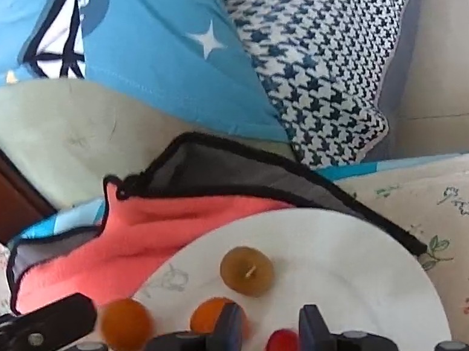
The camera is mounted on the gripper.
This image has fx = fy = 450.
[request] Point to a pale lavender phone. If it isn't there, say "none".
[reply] none
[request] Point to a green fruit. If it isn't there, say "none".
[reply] none
